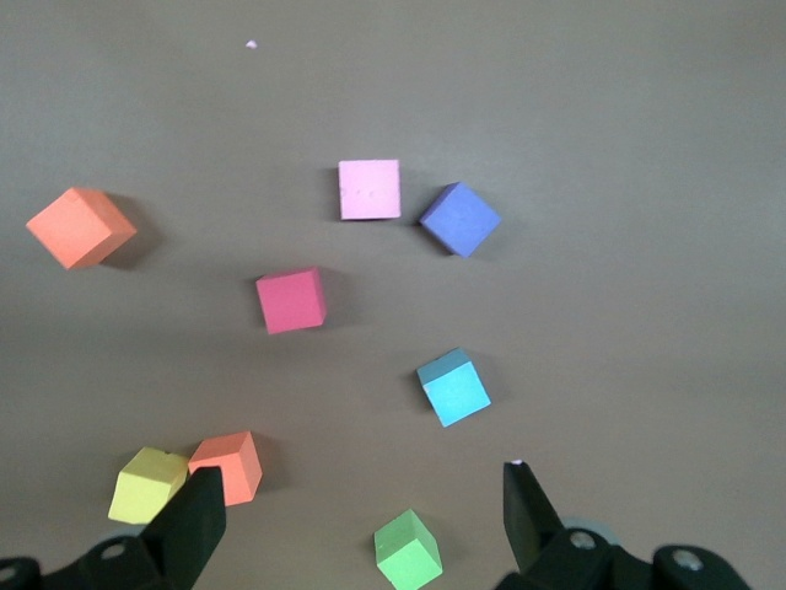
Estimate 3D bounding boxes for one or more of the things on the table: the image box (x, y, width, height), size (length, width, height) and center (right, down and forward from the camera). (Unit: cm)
1. orange cube: [27, 187, 109, 82]; [7.1, 6.9, 5.7]; [-32.7, -7.2, 51.4] cm
2. blue cube: [416, 348, 75, 79]; [6.7, 6.2, 5.8]; [6.9, 10.4, 56.5] cm

